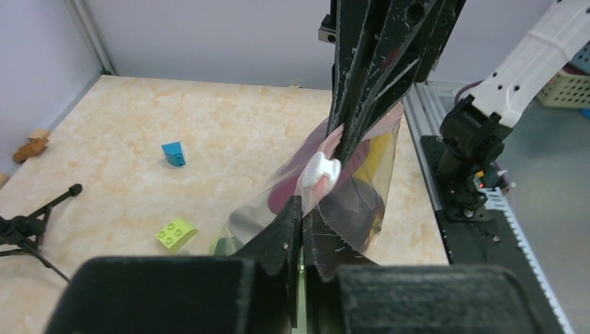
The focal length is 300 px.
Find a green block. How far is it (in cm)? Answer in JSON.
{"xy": [174, 234], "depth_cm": 41.9}
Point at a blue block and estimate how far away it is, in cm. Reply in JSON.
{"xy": [172, 149], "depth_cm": 51.5}
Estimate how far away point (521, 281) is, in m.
0.416
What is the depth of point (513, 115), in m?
0.409
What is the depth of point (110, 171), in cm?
51.4
